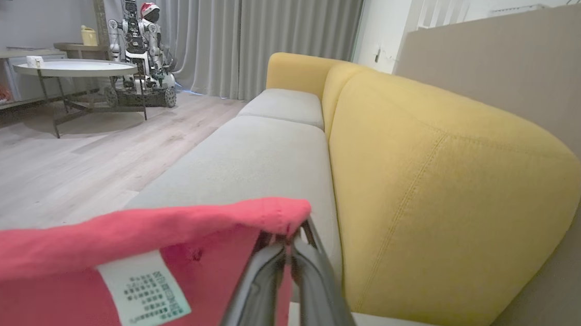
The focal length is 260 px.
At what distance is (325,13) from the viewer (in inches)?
127.39

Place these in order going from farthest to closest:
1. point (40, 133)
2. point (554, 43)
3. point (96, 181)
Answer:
1. point (40, 133)
2. point (96, 181)
3. point (554, 43)

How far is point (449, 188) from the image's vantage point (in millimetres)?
377

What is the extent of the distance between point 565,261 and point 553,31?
0.46 metres

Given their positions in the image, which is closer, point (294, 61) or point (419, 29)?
point (419, 29)

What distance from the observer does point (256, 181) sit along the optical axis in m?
0.76

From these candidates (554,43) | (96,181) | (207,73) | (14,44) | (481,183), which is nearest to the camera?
(481,183)

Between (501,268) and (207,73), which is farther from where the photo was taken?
(207,73)

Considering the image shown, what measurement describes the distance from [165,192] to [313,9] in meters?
3.25

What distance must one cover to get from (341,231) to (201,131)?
6.029 feet

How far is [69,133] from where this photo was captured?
185.4 centimetres

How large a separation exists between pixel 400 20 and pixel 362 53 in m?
1.15

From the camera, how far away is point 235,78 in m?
3.61

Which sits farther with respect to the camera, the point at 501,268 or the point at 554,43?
the point at 554,43

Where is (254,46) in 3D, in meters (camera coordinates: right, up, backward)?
(-0.464, 1.493, -3.445)

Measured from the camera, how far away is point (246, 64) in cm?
353.7

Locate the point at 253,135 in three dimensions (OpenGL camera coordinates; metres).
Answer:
(-0.165, 0.119, -1.142)

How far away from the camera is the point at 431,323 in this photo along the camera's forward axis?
1.558ft

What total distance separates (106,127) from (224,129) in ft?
4.79

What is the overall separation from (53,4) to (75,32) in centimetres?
31.5

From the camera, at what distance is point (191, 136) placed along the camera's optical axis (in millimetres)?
2097

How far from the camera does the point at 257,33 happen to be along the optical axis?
3.38m

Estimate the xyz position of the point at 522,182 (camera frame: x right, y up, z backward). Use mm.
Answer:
(330, -27, -360)
